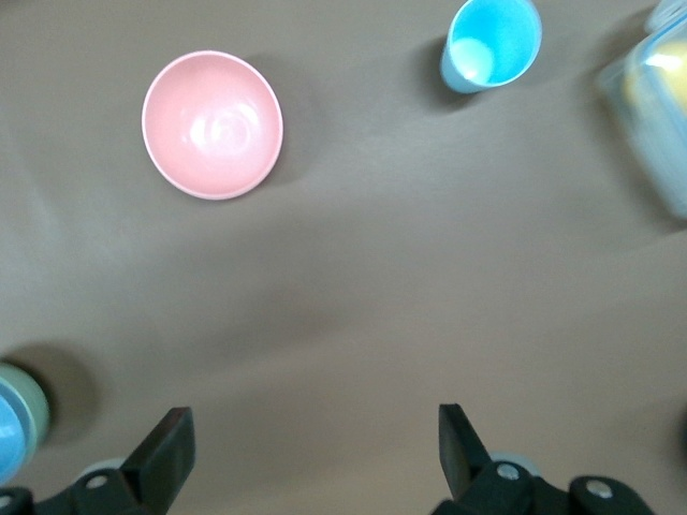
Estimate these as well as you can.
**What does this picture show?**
It shows a pink bowl, a blue cup, a clear container with something yellow in it and some stacked blue and green dishware on a plain greyish surface, with two black gripper fingers at the bottom.

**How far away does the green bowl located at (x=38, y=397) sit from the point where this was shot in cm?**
~47.2 centimetres

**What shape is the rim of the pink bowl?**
The rim of the pink bowl is round.

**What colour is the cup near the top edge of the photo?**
The cup is bright blue.

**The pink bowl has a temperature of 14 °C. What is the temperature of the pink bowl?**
14 °C

